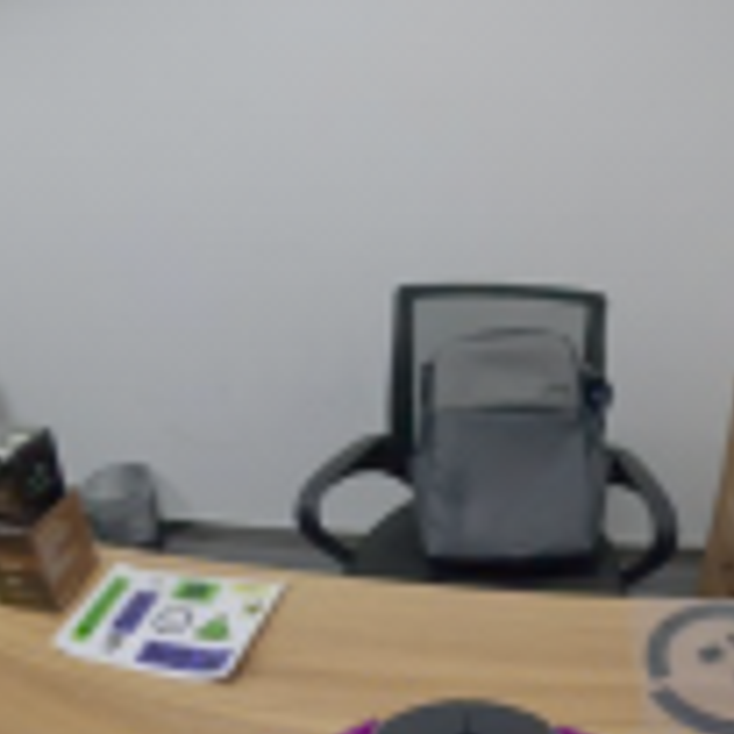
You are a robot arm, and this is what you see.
- Depth of point x=409, y=24 from the viewer? [metres]
- ~1.43 m
- distance camera point x=559, y=238
[metres]
- ~1.49 m
- Work out how far point x=3, y=295 is from the camera's viewpoint. [metres]
- ~1.99 m
- Depth-wise, which is further back, point x=609, y=167 or point x=566, y=545?
- point x=609, y=167
- Measure point x=3, y=295 to point x=609, y=167, straight line. [metres]
- ~2.01 m
- Between point x=495, y=153 and point x=96, y=110, how much farther out is the latter? [metres]
- ~0.23 m
